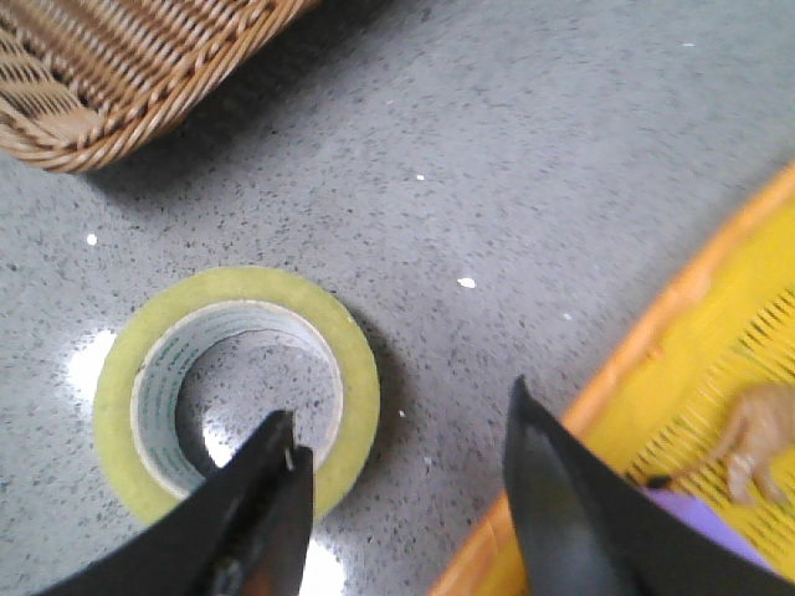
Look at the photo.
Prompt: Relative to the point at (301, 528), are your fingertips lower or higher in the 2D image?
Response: higher

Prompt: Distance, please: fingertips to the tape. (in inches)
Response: approximately 6.2 inches

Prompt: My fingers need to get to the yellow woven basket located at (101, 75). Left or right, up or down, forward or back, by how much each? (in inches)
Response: left: 5.9 inches, then up: 2.4 inches, then forward: 8.8 inches

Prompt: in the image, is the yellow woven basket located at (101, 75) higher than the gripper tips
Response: yes

